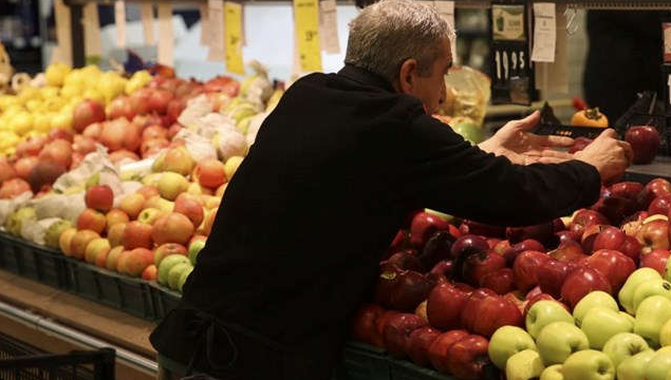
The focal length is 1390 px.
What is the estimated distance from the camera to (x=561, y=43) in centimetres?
395

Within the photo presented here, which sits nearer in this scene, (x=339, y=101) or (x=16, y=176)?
(x=339, y=101)

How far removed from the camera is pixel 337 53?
4789 millimetres

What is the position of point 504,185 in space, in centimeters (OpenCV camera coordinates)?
(37, -1, 301)

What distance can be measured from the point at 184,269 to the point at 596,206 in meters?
1.24

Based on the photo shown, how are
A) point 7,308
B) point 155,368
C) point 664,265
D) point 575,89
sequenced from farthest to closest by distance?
point 575,89 > point 7,308 > point 155,368 > point 664,265

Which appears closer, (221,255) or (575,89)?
(221,255)

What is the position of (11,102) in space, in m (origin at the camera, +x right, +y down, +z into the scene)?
(-1.56, -0.42, 6.74)

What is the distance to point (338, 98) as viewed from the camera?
10.1 feet

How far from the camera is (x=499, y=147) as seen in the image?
11.7 ft

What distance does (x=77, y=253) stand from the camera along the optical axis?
4.63m

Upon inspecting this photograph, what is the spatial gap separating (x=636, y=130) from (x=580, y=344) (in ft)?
3.42

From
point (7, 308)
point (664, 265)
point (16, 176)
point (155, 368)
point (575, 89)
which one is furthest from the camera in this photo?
point (575, 89)

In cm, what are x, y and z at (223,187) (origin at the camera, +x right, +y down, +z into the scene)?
(-37, -1, 462)

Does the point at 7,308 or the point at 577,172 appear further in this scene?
the point at 7,308

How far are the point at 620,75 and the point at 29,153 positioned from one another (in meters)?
3.11

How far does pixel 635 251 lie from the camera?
312cm

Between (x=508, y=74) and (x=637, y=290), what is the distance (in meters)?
1.33

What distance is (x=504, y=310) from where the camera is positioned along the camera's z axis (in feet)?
9.91

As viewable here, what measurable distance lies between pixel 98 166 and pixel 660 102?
7.36ft

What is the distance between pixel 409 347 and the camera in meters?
3.07

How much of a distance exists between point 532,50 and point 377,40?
3.08 feet

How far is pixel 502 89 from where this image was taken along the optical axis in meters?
4.09
